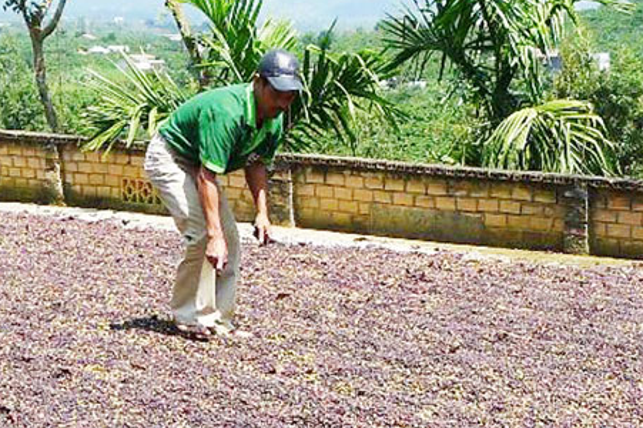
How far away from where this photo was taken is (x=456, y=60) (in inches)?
405

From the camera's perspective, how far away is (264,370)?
19.5ft

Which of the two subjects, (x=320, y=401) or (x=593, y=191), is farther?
(x=593, y=191)

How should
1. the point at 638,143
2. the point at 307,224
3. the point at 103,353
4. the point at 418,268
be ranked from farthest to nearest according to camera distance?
1. the point at 638,143
2. the point at 307,224
3. the point at 418,268
4. the point at 103,353

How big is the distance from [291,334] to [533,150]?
3.88 meters

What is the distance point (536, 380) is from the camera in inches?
229

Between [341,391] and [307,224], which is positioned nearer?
[341,391]

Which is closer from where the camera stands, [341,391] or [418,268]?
[341,391]

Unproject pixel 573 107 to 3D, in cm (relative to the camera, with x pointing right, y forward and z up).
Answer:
(204, 998, 86)

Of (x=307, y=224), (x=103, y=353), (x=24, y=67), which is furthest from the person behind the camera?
(x=24, y=67)

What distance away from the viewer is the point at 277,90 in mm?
5784

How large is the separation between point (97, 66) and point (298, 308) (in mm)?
5311

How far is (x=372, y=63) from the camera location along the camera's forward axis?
1010 cm

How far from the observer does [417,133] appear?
1624 inches

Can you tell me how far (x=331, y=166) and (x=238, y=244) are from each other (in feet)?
11.2

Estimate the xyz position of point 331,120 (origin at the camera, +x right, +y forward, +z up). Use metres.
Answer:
(0.08, 10.43, 0.80)

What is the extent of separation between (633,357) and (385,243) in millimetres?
3347

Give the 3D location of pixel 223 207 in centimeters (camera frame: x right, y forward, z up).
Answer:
(-51, 631, 3)

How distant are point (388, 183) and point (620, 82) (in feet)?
60.8

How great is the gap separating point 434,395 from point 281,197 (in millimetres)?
4558

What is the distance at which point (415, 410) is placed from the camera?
5371 mm

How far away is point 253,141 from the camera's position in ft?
19.9

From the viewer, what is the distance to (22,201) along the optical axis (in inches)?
447
